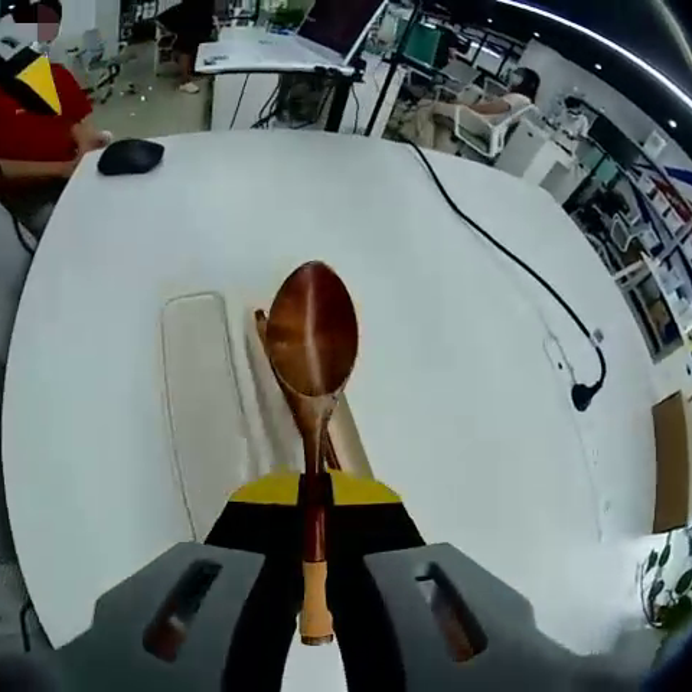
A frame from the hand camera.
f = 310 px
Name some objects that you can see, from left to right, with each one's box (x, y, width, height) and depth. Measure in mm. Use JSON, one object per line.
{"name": "white desk", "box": [3, 131, 652, 521], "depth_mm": 243}
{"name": "black computer mouse", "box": [98, 138, 66, 38], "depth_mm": 294}
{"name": "white desk", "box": [210, 27, 197, 110], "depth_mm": 1501}
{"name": "white desk", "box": [494, 118, 81, 67], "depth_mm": 2085}

